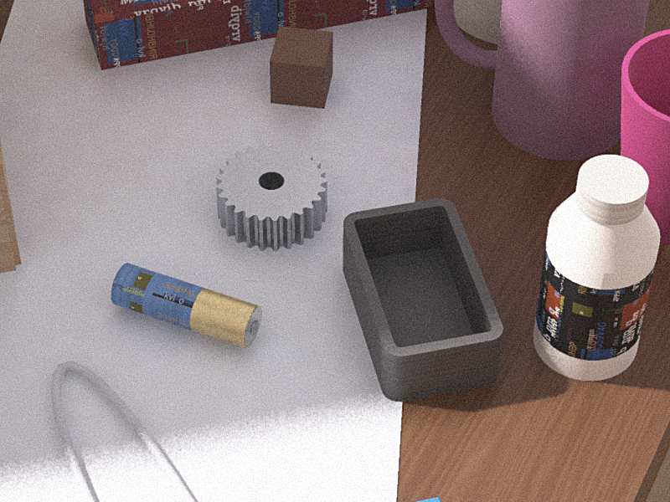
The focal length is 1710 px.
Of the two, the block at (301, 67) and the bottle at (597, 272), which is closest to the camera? The closer one is the bottle.
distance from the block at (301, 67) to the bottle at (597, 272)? About 23.3 cm.
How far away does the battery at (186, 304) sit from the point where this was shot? Roughly 79.8 cm from the viewpoint.
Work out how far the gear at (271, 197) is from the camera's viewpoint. 84.2 cm from the camera.
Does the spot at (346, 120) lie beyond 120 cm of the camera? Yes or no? No.
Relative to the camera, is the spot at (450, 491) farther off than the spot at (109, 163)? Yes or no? No.
